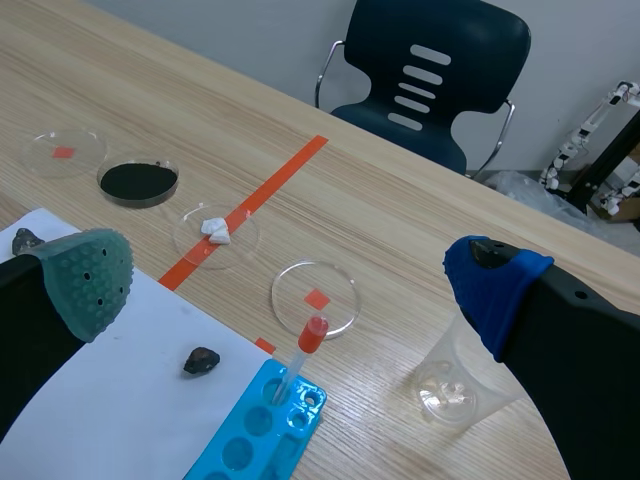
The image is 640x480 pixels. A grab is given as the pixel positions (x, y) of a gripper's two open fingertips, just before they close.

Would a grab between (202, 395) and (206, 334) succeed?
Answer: Yes

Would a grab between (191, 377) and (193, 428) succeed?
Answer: No

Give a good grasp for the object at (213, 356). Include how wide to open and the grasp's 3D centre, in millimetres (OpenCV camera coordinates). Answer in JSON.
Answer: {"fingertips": [[200, 386], [205, 342]], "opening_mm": 40, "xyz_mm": [-105, 107, 333]}

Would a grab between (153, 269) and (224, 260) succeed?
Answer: No

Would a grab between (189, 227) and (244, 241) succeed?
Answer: Yes

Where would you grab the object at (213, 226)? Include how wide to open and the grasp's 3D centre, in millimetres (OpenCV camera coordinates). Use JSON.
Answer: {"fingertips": [[214, 259], [218, 209]], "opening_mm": 72, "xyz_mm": [-120, -5, 428]}

